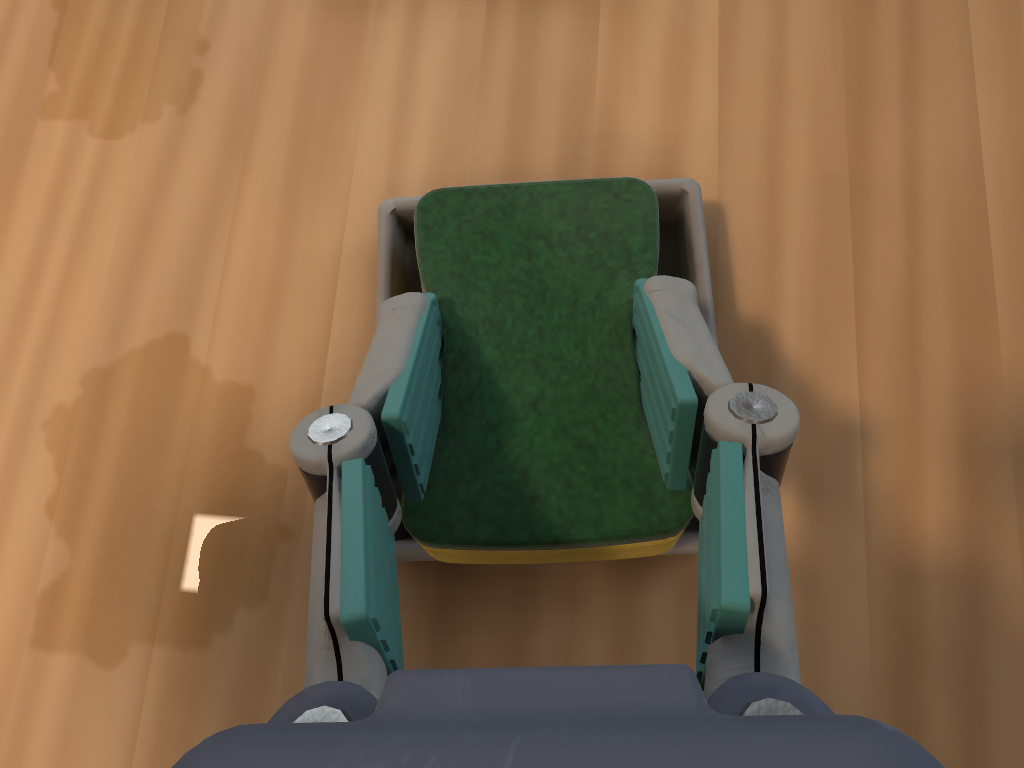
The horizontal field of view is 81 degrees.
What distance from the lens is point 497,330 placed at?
144 millimetres

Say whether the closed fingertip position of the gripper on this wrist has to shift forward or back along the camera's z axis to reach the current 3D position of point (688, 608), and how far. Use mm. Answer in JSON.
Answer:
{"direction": "forward", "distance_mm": 30}

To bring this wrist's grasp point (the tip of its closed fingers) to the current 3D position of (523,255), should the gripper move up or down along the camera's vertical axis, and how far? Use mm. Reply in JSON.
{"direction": "up", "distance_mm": 27}

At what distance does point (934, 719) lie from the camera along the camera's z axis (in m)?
0.156

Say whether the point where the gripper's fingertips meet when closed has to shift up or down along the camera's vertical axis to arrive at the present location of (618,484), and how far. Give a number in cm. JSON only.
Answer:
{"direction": "down", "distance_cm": 2.7}

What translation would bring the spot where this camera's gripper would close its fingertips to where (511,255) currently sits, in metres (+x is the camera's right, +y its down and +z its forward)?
(-0.006, -0.027, 0.015)

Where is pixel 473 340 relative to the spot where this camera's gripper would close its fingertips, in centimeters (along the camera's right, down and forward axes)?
(-1.5, -0.5, 0.6)

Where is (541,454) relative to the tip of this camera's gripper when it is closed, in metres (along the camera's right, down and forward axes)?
(0.001, 0.021, -0.005)

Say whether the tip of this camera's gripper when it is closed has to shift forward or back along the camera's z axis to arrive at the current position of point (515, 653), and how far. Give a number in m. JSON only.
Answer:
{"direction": "forward", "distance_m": 0.031}

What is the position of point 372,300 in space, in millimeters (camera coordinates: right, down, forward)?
(-45, -27, 192)

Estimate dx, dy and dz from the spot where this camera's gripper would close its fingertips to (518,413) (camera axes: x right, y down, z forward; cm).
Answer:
(-0.4, 1.2, 0.0)

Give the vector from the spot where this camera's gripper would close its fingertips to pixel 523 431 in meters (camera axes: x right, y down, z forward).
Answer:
(-0.003, 0.016, -0.002)

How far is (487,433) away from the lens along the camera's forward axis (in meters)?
0.134

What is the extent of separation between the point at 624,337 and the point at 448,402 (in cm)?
4.4

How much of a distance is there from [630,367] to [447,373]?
0.043 metres

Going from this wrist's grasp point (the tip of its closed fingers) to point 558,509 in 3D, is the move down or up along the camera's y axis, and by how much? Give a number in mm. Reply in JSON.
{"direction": "down", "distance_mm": 32}

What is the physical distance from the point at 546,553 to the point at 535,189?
92 mm

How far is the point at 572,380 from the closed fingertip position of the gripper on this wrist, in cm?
1.0

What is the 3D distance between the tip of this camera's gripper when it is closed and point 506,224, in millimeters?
41

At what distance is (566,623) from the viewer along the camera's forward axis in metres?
0.168
